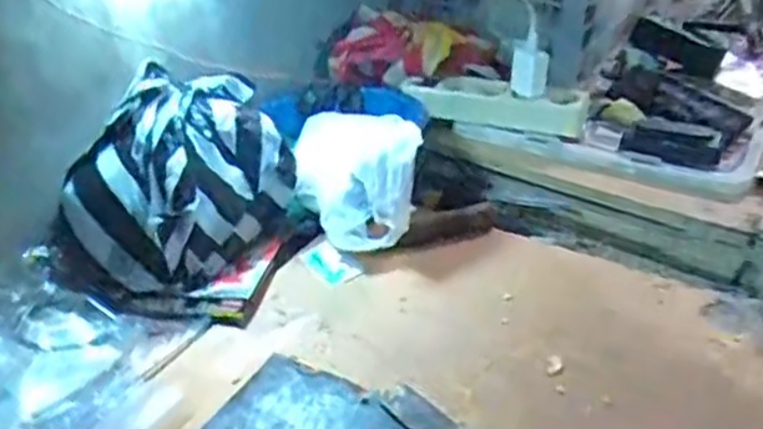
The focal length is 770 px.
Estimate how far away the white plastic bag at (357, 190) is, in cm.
85.3
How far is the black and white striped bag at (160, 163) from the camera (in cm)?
80.2
